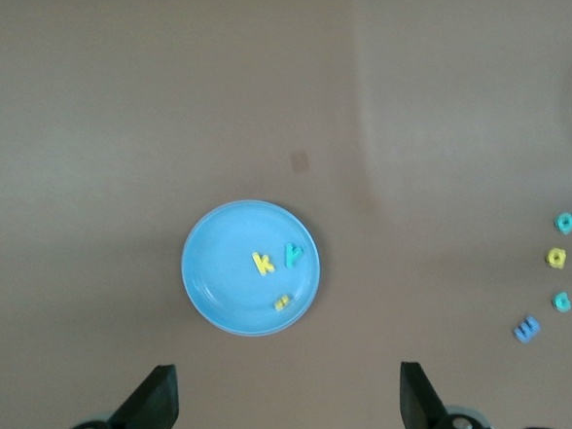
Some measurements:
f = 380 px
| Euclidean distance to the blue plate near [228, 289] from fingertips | 419 millimeters |
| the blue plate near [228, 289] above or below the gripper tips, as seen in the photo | above |
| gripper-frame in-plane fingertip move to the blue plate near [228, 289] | left by 120 millimeters, then down by 65 millimeters |
